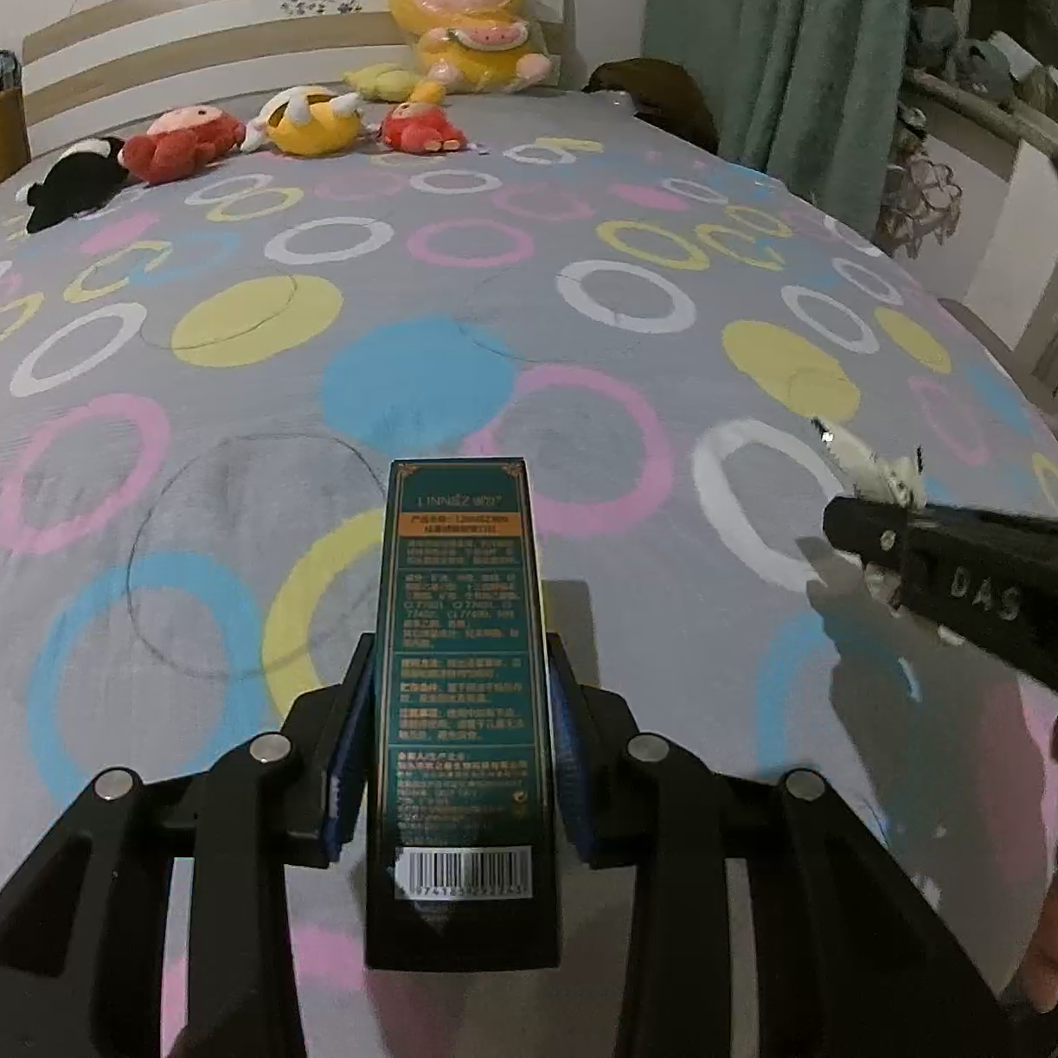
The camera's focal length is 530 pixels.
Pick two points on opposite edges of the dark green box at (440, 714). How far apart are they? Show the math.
Actual size ≈ 3.3 cm
Edges: (378, 714), (548, 714)
Size in pixels = 548 − 378 = 170 px
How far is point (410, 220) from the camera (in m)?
0.415
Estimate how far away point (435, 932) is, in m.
0.070
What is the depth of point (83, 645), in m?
0.159
